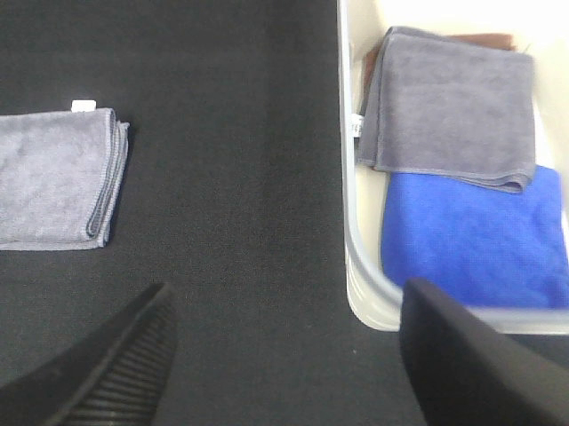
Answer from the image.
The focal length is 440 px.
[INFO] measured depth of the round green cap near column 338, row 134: No round green cap in view.
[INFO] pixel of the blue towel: column 476, row 235
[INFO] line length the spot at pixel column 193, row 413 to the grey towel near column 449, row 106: 39.5 centimetres.
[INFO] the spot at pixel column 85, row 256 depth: 45.5 centimetres.
